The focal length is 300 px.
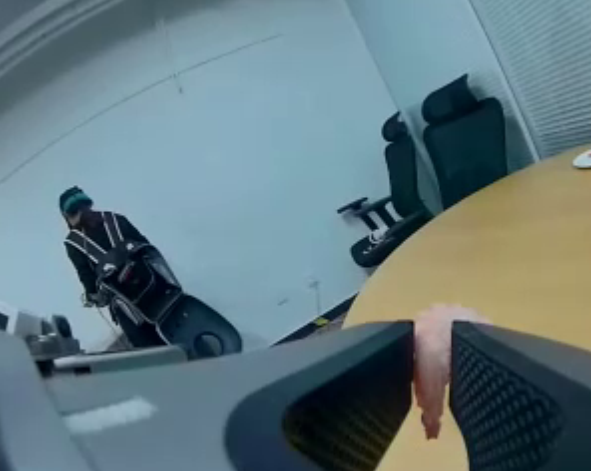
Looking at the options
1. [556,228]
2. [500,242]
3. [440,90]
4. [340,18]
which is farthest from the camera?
[340,18]

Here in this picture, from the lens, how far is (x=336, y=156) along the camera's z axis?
85.82 inches

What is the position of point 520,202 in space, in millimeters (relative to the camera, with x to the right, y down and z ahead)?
(494, -59, 547)

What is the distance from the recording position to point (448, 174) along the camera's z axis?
1311 mm

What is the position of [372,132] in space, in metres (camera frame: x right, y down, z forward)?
(0.536, -0.762, 2.131)

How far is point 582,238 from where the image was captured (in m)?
0.31

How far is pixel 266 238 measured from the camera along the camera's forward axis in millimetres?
2298

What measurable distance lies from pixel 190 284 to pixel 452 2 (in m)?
2.37

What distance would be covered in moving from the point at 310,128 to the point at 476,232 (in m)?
1.79

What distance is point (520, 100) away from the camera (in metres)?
0.86

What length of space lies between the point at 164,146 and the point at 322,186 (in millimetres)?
1163

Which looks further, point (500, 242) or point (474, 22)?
point (474, 22)

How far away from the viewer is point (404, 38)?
1.39 m

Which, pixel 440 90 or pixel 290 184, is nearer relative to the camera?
pixel 440 90

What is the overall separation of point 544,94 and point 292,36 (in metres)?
1.91

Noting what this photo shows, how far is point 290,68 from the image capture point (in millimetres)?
2097

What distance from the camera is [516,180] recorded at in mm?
686

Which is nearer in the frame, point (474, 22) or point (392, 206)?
point (474, 22)

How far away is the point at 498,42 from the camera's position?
811 millimetres

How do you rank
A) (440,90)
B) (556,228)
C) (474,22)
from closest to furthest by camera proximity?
1. (556,228)
2. (474,22)
3. (440,90)

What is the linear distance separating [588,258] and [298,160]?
2.04 meters

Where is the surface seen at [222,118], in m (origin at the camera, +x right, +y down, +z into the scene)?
(-0.554, -0.795, 2.178)

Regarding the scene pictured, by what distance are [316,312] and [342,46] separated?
2.03 m
